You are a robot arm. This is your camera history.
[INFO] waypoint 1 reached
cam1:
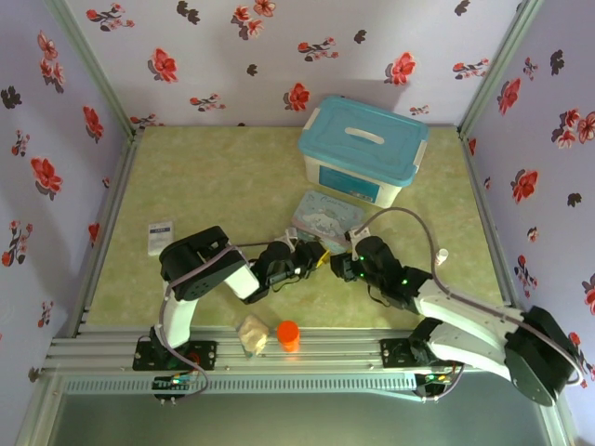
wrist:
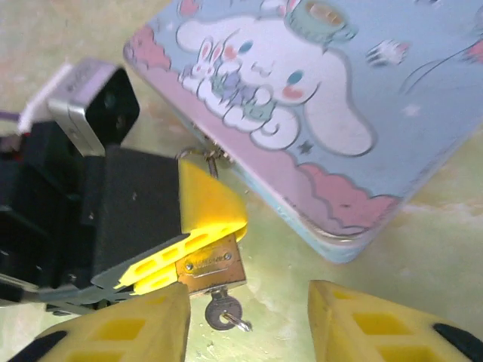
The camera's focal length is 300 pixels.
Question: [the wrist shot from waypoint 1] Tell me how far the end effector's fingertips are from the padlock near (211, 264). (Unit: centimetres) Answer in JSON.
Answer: {"result_cm": 4.1}

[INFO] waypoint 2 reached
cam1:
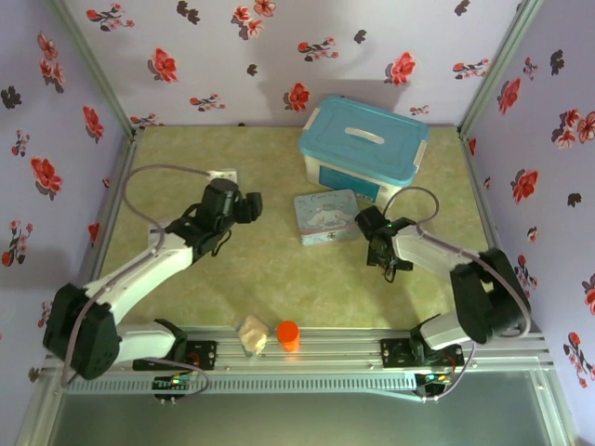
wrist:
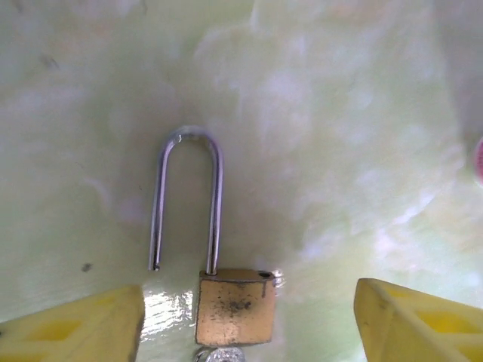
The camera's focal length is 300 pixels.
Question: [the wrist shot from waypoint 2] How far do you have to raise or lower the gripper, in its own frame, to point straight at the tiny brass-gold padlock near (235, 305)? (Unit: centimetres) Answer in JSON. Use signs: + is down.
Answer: {"down_cm": 1.6}

